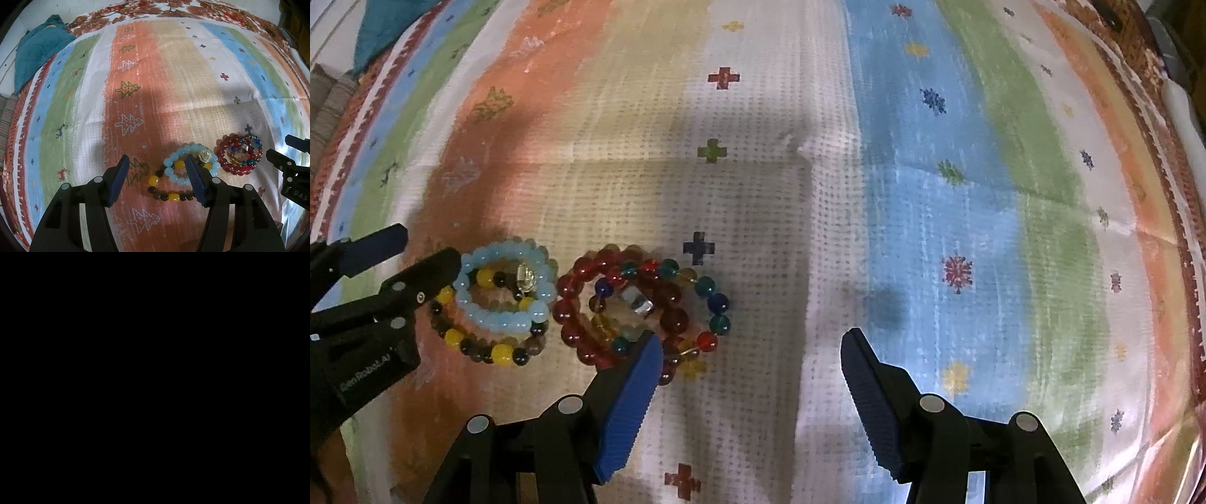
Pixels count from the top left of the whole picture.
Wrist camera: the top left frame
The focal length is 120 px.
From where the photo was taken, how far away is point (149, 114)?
17.5 centimetres

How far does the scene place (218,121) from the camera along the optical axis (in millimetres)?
166

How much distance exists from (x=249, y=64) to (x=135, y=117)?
0.33m

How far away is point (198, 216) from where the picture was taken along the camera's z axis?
119mm

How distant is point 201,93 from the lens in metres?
0.18

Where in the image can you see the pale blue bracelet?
[175,175]

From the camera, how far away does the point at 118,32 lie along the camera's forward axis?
28.1 cm

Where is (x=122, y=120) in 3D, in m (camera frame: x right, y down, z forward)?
(-0.052, -0.011, 0.172)

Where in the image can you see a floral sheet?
(222,11)

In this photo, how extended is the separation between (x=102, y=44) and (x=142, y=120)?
0.28 meters

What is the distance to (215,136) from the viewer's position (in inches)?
6.27

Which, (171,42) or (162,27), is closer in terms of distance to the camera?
(171,42)

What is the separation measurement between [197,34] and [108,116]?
0.34 meters

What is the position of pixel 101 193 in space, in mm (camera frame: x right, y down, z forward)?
(-37, 44, 65)

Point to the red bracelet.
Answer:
(225, 161)

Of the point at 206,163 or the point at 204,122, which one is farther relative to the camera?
the point at 204,122

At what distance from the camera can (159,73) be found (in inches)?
8.03

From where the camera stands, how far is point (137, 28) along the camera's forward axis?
0.919ft

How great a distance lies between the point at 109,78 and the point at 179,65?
0.14 meters

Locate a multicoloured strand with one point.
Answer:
(255, 153)

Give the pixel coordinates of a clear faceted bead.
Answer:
(204, 156)

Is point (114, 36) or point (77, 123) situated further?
point (114, 36)

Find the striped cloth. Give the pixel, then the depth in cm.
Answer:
(174, 81), 19.6 cm
